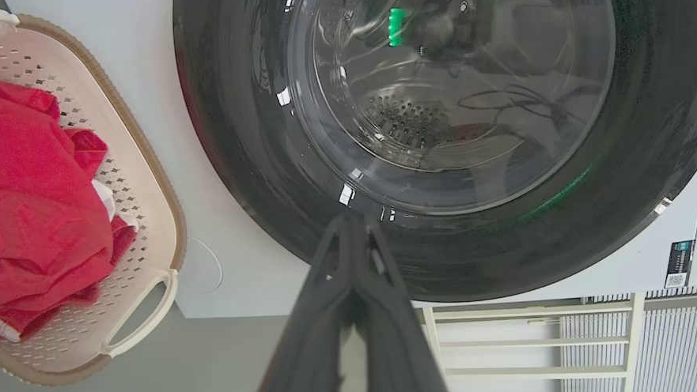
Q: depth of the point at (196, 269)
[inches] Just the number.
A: 20.4
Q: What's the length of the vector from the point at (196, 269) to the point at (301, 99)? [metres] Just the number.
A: 0.282
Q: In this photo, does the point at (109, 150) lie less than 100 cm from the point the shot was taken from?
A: Yes.
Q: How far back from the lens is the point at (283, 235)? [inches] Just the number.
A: 15.7
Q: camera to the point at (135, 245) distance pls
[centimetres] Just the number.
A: 43.9
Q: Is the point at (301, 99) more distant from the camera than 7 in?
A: Yes.
